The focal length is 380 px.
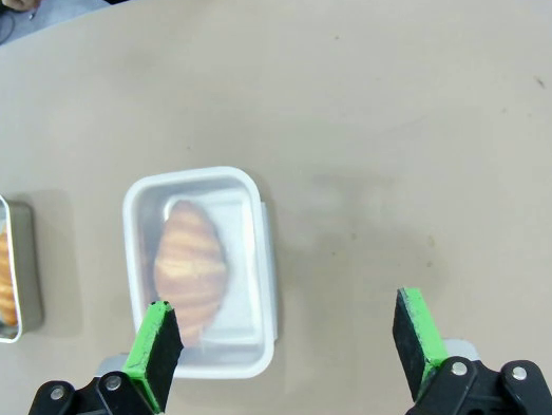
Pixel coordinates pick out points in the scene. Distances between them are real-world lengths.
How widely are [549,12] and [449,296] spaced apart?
0.371 m

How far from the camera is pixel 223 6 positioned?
1.303 feet

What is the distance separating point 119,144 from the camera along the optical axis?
1.345ft

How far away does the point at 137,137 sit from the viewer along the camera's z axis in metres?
0.407

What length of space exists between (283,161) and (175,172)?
0.108m

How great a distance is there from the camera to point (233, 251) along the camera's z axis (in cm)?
38.5

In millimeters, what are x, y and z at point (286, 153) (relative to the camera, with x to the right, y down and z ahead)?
(11, -54, 383)

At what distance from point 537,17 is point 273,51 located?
327 millimetres

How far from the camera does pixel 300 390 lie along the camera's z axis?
0.376 metres

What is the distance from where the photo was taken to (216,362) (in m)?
0.365

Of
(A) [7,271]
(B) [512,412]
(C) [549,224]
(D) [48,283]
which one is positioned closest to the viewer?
(B) [512,412]

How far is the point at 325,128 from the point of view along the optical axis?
378 millimetres

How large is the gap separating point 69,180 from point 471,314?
482 mm

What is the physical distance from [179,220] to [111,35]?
254 mm

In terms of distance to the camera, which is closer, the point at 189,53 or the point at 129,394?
the point at 129,394

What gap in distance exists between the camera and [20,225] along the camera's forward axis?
39.7cm

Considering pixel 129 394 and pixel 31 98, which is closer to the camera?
pixel 129 394

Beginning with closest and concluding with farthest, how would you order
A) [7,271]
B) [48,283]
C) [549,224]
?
[549,224], [7,271], [48,283]

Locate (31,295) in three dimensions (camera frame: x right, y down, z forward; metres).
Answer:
(-0.306, 0.107, 0.401)

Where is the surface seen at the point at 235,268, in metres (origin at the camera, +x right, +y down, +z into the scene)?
(-0.041, 0.062, 0.384)

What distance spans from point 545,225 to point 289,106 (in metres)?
0.305

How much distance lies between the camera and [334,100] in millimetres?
378
